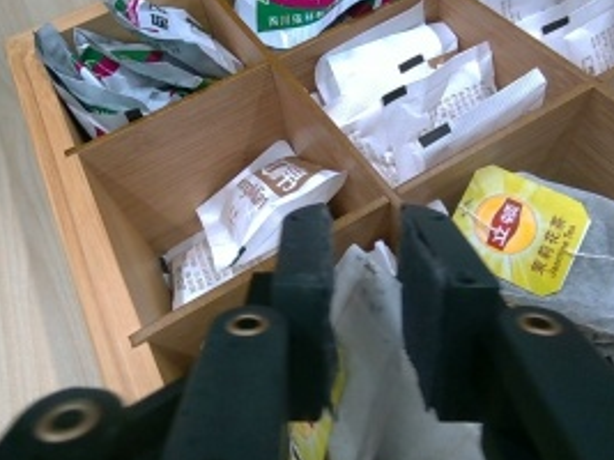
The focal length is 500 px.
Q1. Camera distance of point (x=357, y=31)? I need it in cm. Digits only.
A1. 17.1

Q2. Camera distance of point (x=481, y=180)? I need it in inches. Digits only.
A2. 5.3

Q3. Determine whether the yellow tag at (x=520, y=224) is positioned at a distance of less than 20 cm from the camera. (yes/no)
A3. yes

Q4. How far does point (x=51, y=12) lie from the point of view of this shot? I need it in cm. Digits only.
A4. 34.3

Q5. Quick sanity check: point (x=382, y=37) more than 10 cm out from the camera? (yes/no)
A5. yes

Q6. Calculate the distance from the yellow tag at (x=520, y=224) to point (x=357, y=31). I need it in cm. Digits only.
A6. 8.8

